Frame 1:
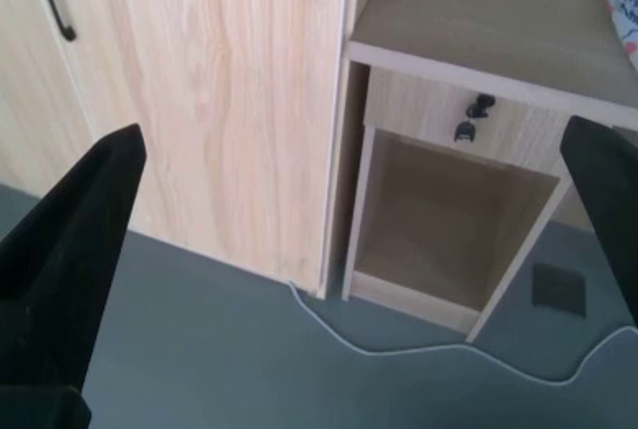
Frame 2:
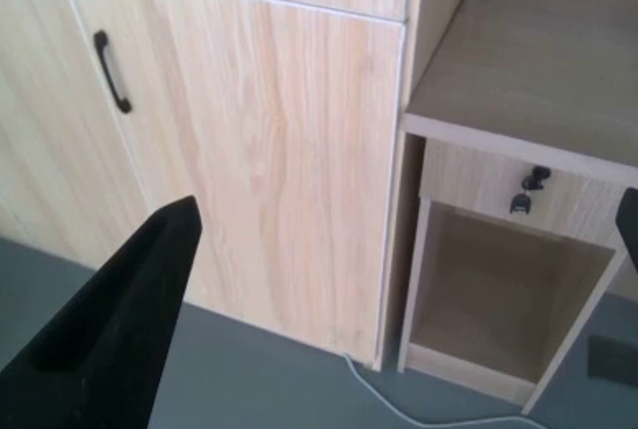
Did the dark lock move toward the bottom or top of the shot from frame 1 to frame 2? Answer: bottom
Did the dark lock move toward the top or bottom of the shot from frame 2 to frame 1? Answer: top
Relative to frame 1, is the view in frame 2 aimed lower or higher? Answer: higher
